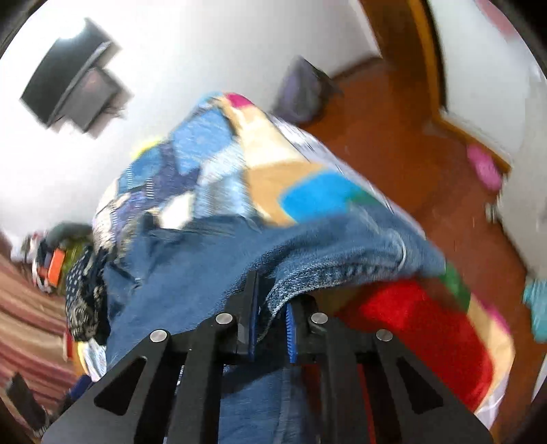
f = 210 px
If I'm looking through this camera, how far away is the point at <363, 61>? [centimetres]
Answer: 137.5 cm
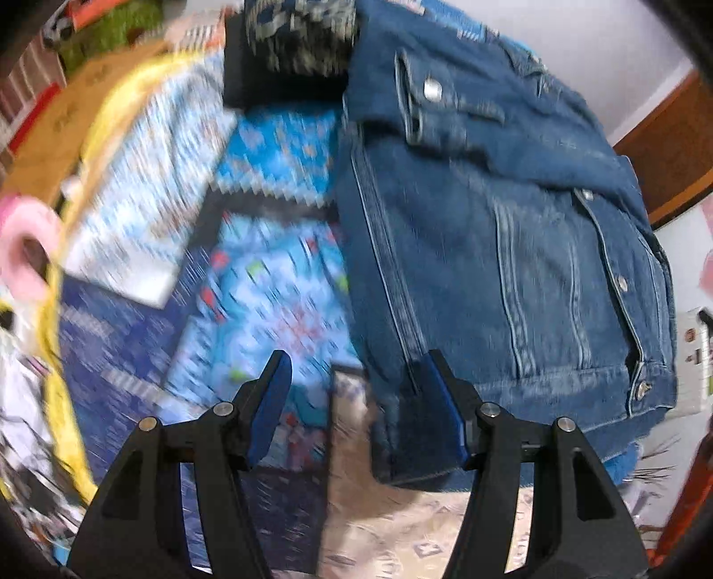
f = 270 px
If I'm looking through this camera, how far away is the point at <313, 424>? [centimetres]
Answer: 16.3 cm
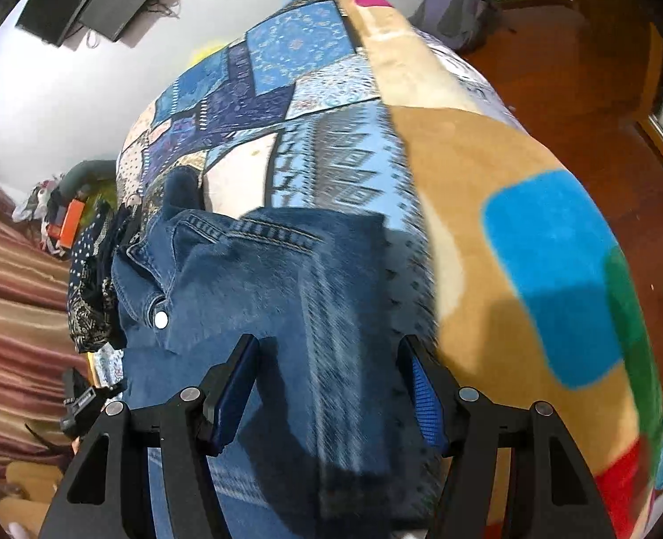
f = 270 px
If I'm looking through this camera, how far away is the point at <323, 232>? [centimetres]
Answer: 12.7 cm
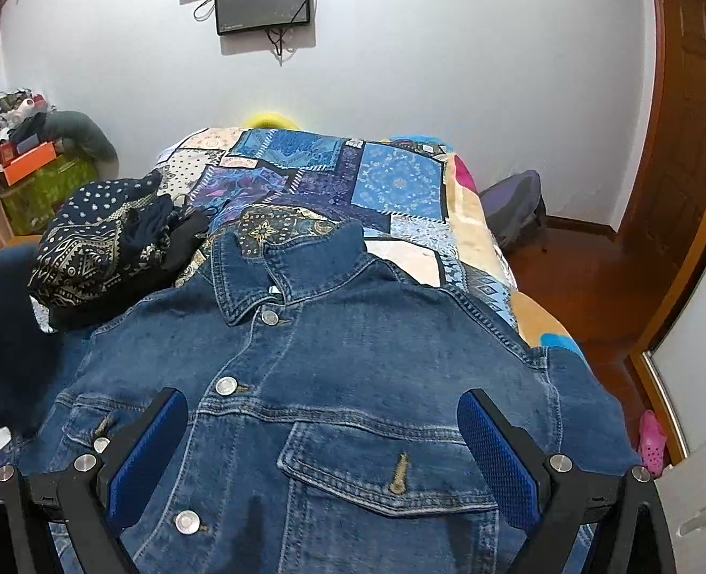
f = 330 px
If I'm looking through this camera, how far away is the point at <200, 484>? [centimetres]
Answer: 15.7 cm
